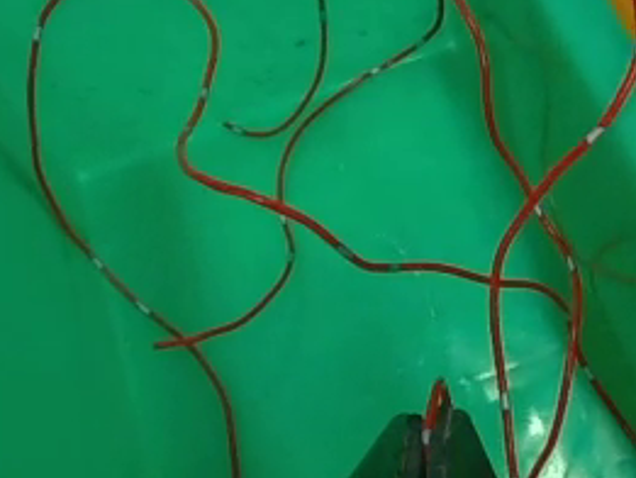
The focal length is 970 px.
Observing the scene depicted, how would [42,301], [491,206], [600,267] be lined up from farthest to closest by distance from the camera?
[491,206] → [42,301] → [600,267]

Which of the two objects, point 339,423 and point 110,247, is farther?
point 110,247

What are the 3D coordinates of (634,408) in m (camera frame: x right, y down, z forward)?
(0.060, 0.032, 0.176)

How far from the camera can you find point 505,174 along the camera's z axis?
8.74 inches

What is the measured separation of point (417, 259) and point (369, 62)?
2.11 inches

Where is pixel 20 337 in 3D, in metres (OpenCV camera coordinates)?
(-0.050, 0.017, 0.172)

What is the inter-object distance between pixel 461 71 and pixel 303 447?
9.9 cm

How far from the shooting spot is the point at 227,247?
0.760ft

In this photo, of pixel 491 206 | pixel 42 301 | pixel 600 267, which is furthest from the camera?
pixel 491 206

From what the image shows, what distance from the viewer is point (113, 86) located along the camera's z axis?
0.225 m

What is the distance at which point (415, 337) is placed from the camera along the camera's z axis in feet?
0.688

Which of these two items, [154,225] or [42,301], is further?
[154,225]

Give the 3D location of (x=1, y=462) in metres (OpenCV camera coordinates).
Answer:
(-0.046, 0.033, 0.147)

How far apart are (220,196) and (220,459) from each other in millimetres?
65

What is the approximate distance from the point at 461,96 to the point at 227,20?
5.8 cm

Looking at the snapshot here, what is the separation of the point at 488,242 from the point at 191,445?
79mm

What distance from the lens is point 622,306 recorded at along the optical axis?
0.531 ft

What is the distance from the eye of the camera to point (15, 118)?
0.212m

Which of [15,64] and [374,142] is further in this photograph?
[374,142]

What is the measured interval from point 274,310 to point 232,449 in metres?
0.033

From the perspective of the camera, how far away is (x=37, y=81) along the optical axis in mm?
215

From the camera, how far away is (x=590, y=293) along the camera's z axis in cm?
18.1

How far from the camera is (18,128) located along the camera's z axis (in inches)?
8.37
